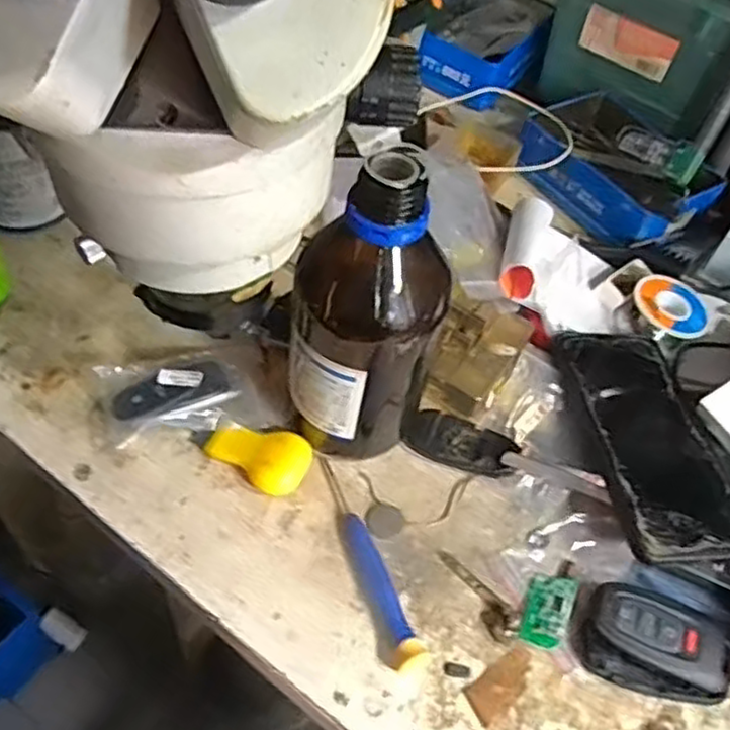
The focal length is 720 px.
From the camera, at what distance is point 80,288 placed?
1.565 ft

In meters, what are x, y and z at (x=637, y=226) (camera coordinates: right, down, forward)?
(0.202, -0.102, 0.533)

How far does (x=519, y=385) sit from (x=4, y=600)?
2.944 ft

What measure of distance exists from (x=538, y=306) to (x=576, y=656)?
0.692ft

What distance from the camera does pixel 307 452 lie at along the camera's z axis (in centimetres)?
40.6

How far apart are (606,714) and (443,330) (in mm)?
228

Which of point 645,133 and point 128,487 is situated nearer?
point 128,487

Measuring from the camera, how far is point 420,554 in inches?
15.59

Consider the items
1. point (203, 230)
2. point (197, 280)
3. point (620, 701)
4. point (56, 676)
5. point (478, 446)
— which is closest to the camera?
point (203, 230)

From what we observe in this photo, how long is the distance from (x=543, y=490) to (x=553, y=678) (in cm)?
10.2

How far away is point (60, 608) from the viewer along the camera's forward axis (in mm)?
1030

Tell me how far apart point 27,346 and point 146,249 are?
23.8 cm

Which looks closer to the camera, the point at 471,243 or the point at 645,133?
the point at 471,243

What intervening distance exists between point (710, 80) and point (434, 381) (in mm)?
343

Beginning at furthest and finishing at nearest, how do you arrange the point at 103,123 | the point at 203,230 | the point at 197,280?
1. the point at 197,280
2. the point at 203,230
3. the point at 103,123

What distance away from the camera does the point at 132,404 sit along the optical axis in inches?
16.26

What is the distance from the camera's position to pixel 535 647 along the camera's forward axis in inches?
14.65

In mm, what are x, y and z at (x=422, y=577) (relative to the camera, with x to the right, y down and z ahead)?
(31, 114, 389)

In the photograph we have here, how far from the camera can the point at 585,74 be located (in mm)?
623

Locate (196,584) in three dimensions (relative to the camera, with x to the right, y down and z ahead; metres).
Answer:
(-0.087, 0.113, 0.374)

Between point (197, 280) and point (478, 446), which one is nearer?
point (197, 280)

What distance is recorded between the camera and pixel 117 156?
21.7cm

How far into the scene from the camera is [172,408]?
0.414 meters
